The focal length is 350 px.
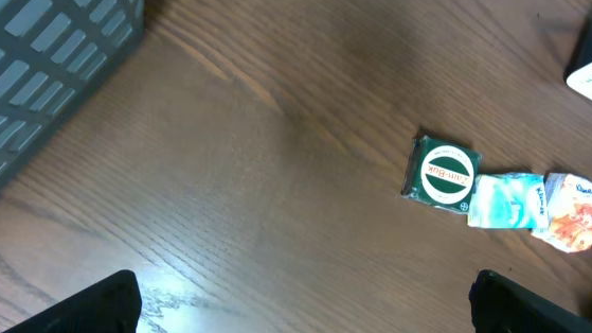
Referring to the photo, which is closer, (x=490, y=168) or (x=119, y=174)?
(x=119, y=174)

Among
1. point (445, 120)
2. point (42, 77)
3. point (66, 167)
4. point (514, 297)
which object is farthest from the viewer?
point (445, 120)

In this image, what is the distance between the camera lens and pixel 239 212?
12.79 inches

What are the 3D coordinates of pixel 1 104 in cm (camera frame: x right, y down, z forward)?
(-18.1, -3.8, 21.3)

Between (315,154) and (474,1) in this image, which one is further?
(474,1)

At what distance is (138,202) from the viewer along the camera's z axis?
31.4 cm

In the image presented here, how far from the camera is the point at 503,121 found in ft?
1.21

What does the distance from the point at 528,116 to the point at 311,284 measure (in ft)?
0.98

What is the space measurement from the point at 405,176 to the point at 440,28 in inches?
6.62

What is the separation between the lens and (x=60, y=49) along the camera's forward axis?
8.76 inches

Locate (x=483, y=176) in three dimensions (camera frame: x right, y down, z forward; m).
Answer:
(0.185, 0.010, 0.333)

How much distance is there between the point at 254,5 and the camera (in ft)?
1.13

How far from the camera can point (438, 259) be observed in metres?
0.35

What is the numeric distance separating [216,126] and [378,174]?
166mm

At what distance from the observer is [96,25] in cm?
23.7

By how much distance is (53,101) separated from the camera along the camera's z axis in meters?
0.26

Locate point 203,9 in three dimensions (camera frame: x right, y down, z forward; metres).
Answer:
(-0.090, -0.154, 0.338)

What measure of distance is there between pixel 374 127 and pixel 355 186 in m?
0.06

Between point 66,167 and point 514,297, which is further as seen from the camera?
point 66,167

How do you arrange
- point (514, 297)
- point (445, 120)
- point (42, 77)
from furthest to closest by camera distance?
point (445, 120), point (42, 77), point (514, 297)

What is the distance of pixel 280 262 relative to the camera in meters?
0.33

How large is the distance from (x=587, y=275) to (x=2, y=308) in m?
0.57

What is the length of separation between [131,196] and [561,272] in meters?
0.45
